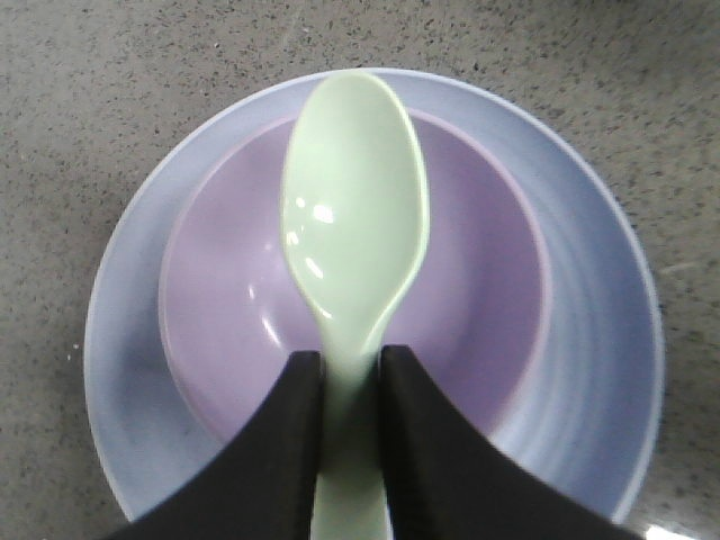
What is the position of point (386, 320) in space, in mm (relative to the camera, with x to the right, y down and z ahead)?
(9, 15, 116)

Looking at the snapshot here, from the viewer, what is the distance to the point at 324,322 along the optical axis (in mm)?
117

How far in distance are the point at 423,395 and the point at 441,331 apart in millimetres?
126

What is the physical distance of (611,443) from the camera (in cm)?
19.4

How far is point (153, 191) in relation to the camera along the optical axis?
0.826ft

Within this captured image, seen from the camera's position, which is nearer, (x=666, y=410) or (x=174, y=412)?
(x=666, y=410)

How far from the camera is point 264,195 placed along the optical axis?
0.238 m

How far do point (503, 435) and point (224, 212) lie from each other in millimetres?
141

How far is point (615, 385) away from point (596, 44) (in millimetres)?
159

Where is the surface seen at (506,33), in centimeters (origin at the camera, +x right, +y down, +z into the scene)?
(8.0, -10.6, 27.4)

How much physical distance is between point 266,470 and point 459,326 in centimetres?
14.9

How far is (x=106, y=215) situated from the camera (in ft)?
0.946

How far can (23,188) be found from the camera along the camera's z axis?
304mm

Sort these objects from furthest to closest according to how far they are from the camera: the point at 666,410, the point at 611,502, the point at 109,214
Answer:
1. the point at 109,214
2. the point at 666,410
3. the point at 611,502

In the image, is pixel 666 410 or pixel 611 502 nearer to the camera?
pixel 611 502

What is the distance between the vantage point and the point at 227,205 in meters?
0.231

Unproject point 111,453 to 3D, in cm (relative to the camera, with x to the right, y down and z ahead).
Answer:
(-9.3, 8.3, 22.7)

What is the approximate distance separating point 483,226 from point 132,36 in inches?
9.17

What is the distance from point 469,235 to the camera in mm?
217

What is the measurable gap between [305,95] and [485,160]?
0.093 metres

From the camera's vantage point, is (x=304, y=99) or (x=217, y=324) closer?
(x=217, y=324)

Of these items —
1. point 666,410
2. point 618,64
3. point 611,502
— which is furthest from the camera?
point 618,64

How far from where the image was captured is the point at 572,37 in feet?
0.876
